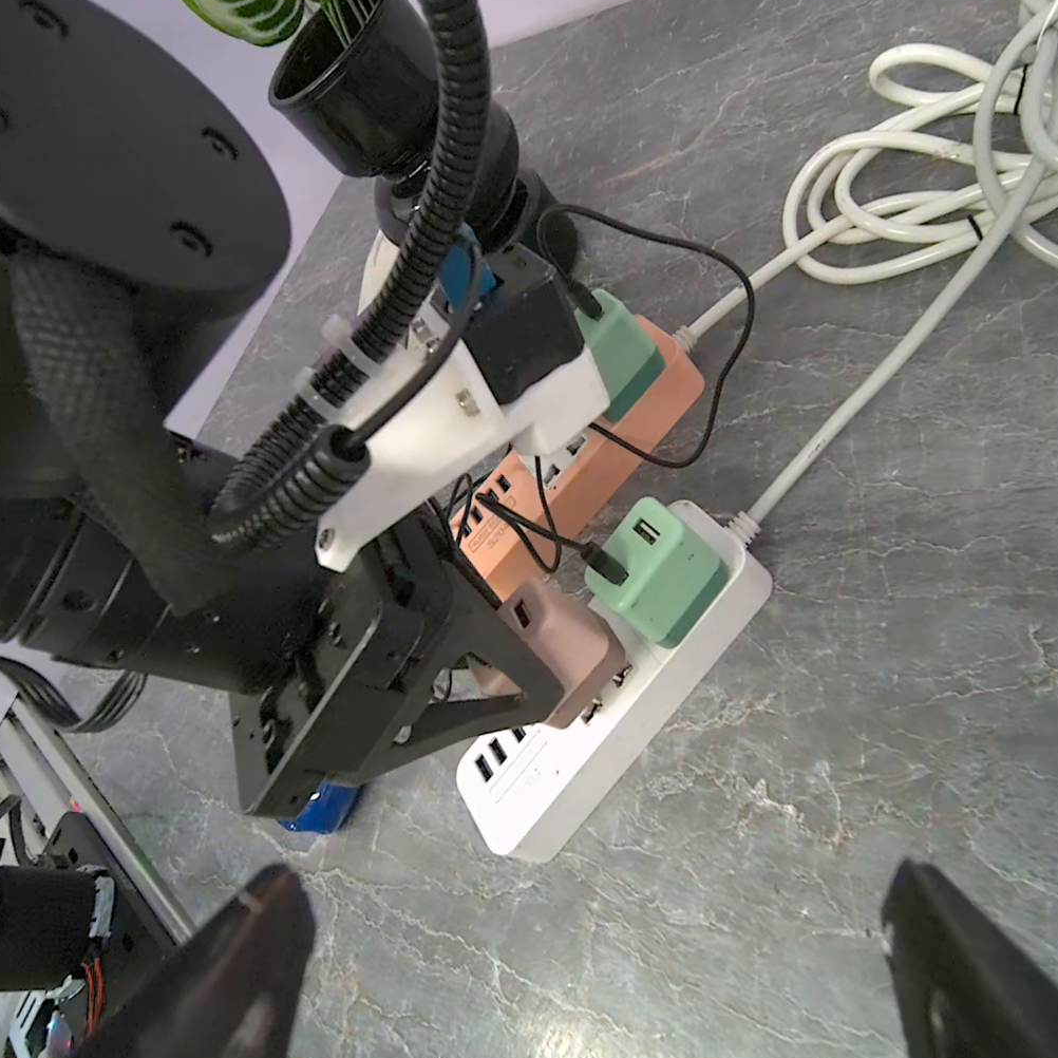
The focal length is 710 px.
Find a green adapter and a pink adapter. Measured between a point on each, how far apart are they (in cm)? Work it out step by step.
Green adapter: pixel (662, 570), depth: about 25.7 cm
Pink adapter: pixel (559, 647), depth: about 24.8 cm
Difference across the image: about 4.4 cm
Depth difference = 25.7 - 24.8 = 0.9 cm
Distance = sqrt(difference across the image^2 + depth difference^2) = sqrt(4.4^2 + 0.9^2) = 4.5 cm
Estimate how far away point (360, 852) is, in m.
0.371
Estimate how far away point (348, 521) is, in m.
0.172
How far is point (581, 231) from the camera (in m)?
0.495
